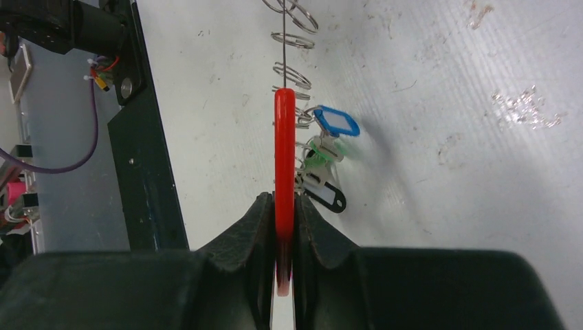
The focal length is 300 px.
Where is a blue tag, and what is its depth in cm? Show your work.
Pixel: (335, 120)
Edge pixels: (315, 116), (360, 131)
Size in the image = sqrt((360 - 315)^2 + (131 - 116)^2) = 47 px
Physical size: about 3.7 cm
Depth = focal length * physical size / size in the image = 300 * 3.7 / 47 = 23.6 cm
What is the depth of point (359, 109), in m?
0.239
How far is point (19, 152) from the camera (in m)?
0.687
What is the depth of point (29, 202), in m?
0.669
